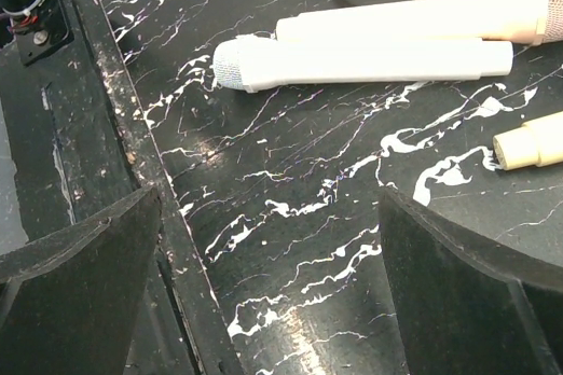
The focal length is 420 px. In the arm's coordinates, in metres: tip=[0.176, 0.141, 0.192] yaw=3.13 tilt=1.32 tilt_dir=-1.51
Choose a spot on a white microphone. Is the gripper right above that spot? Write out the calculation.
White microphone: pixel (368, 61)
Going straight down, the gripper lands at: (340, 272)
Offset right in the picture ≈ 0.038 m
Offset up in the picture ≈ 0.153 m
Picture right, in the arm's axes = (cos(yaw), sin(yaw)) = (cos(3.13), sin(3.13)) = (-1.000, 0.012)
Picture up, in the arm's axes = (-sin(yaw), cos(yaw)) = (-0.012, -1.000)
Move = offset right × picture right + offset up × picture up = 0.038 × (-1.000, 0.012) + 0.153 × (-0.012, -1.000) = (-0.040, -0.153) m
Goal = tip + move = (0.176, 0.141) + (-0.040, -0.153) = (0.136, -0.012) m
Distance to move = √((-0.040)² + (-0.153)²) = 0.158 m
Lined up (within 0.02 m)? 0.158 ≥ 0.02, so no
